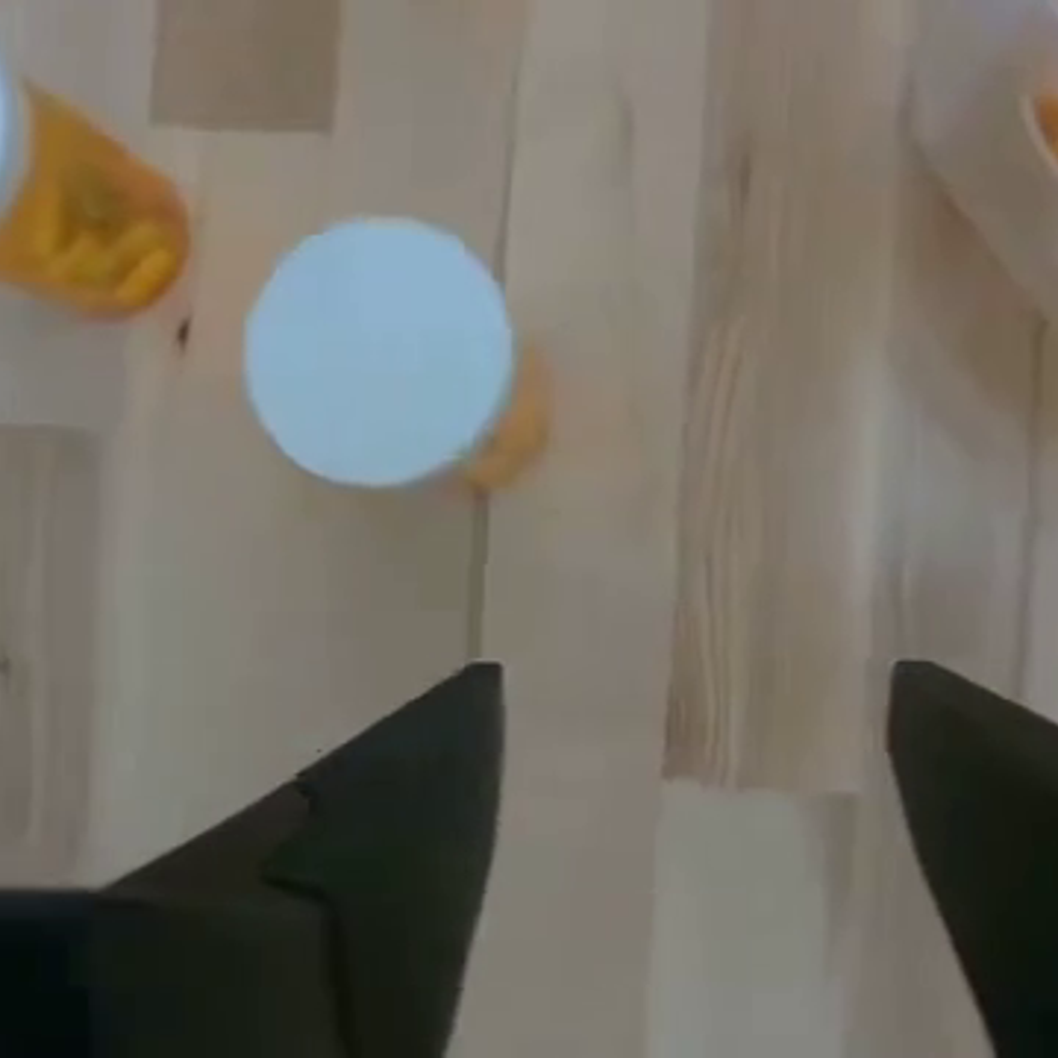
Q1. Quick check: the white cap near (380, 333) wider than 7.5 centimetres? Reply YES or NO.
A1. NO

